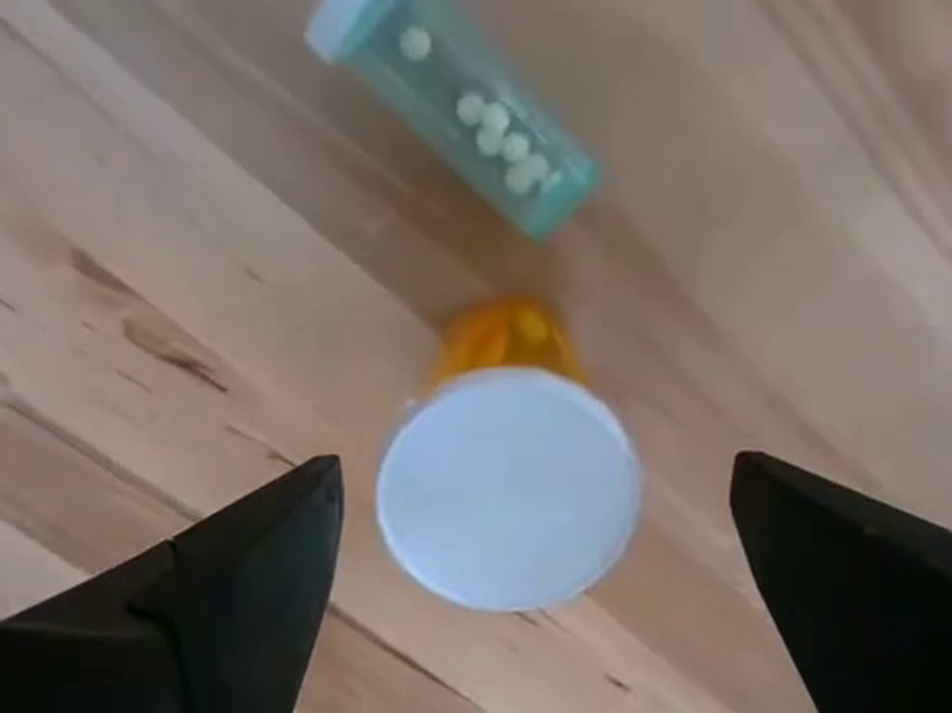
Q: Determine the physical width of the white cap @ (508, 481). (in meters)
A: Maybe 0.043 m.
